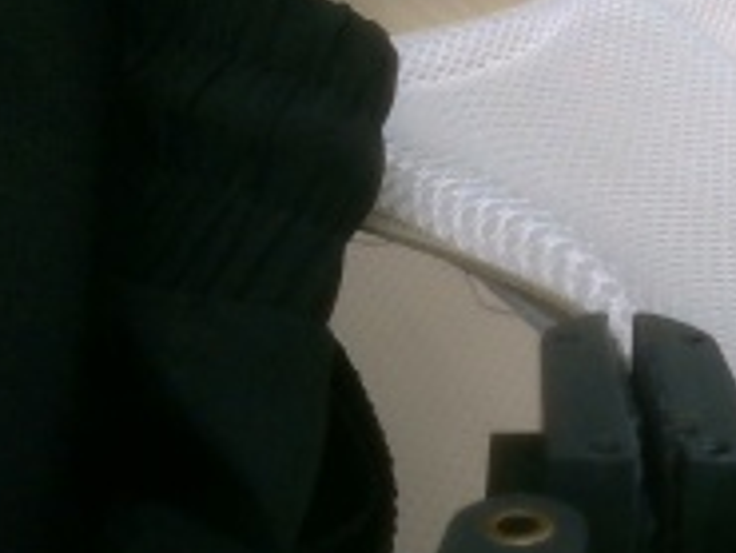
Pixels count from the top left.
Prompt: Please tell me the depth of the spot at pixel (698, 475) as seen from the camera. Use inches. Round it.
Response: about 3in

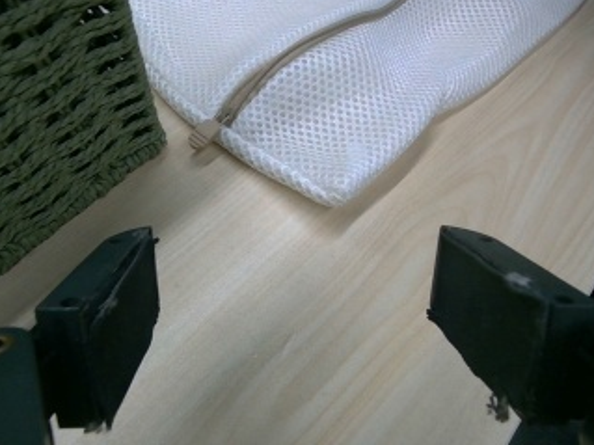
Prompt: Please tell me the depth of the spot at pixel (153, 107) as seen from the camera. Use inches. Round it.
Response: about 7in

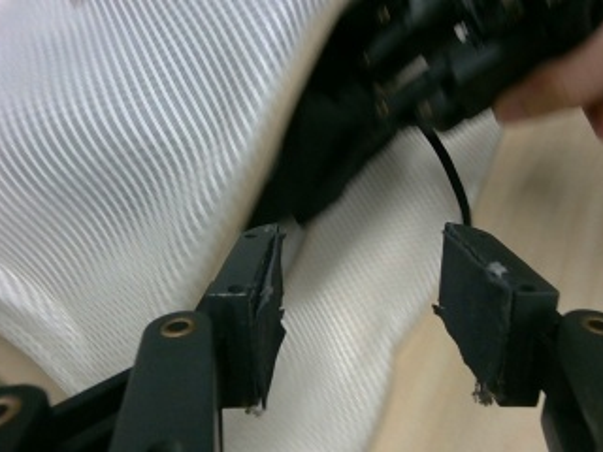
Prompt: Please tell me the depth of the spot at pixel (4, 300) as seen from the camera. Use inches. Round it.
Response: about 8in

